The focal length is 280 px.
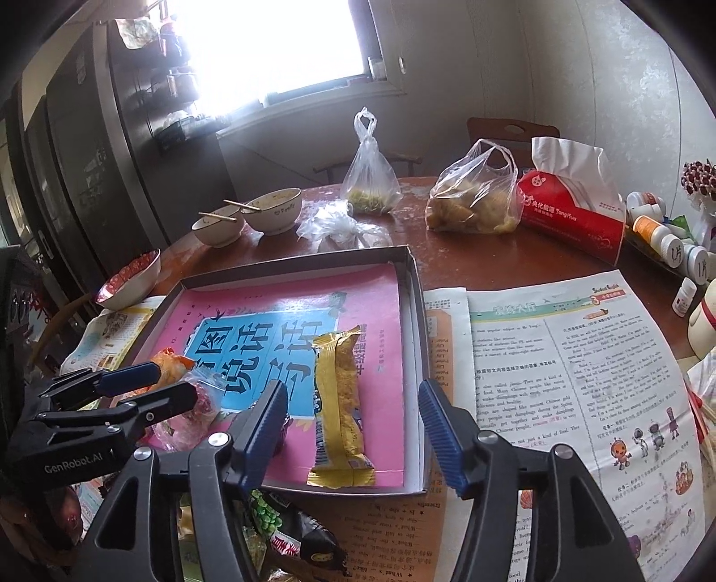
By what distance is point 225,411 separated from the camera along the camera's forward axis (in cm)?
19.3

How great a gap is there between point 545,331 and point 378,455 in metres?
0.18

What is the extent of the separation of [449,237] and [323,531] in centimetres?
35.4

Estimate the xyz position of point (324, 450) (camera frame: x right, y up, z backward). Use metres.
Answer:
(-0.017, -0.075, -0.138)

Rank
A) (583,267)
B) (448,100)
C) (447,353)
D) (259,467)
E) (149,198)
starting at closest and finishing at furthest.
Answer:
(259,467) < (447,353) < (583,267) < (149,198) < (448,100)

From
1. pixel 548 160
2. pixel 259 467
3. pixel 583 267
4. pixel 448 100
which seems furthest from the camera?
pixel 448 100

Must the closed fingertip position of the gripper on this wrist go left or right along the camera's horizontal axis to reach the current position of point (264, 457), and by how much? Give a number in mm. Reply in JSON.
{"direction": "left", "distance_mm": 32}

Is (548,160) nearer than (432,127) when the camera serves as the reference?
Yes

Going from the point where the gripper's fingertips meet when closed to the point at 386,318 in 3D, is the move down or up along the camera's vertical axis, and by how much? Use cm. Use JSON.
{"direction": "up", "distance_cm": 3.2}

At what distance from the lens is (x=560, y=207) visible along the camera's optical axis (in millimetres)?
274

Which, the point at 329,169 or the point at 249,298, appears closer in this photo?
the point at 249,298

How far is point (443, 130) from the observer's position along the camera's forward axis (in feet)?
3.21

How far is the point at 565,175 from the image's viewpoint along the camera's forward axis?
0.859ft

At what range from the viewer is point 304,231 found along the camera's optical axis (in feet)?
1.22

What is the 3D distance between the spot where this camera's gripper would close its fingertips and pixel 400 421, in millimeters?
55

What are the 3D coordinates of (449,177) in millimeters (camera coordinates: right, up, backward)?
(138, 198, -350)

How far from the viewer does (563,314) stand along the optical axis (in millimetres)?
208

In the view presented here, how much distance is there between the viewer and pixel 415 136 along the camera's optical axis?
101.6 centimetres

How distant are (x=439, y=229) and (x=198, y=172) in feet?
3.59

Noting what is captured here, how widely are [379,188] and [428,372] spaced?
1.155ft

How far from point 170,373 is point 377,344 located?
192 mm

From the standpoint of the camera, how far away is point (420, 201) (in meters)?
0.47

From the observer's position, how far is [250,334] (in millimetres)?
255

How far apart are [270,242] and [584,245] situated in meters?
0.49

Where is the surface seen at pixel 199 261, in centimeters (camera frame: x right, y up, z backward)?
(-29.6, 10.0, -46.0)

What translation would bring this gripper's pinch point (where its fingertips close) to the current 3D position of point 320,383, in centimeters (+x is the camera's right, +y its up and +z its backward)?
(-2.3, -0.7, -3.8)

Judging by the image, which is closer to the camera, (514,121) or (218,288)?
(218,288)
